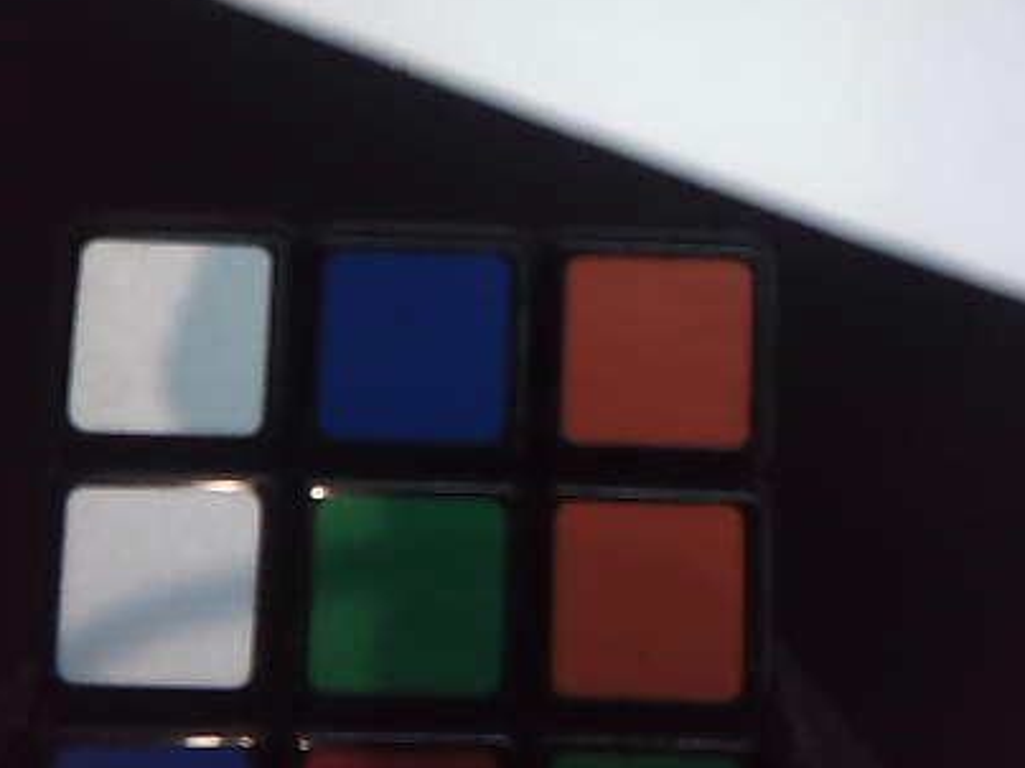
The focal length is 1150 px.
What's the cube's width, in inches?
For the cube, the width is 0.6 inches.

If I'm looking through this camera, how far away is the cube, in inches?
The z-distance from the camera to the cube is 3.7 inches.

